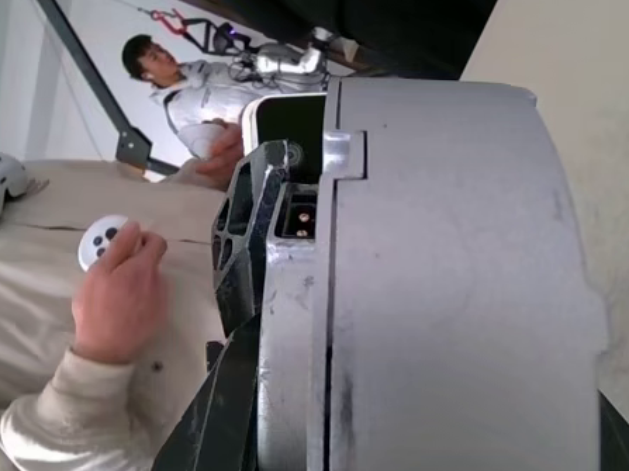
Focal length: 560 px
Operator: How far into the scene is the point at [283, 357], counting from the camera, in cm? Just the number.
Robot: 7
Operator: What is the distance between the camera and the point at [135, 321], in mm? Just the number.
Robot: 512
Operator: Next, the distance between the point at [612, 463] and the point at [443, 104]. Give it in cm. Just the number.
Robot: 5
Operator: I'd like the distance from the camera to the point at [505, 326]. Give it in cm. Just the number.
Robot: 6
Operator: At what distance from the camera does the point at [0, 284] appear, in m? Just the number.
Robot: 0.60
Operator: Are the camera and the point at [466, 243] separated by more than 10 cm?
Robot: nope
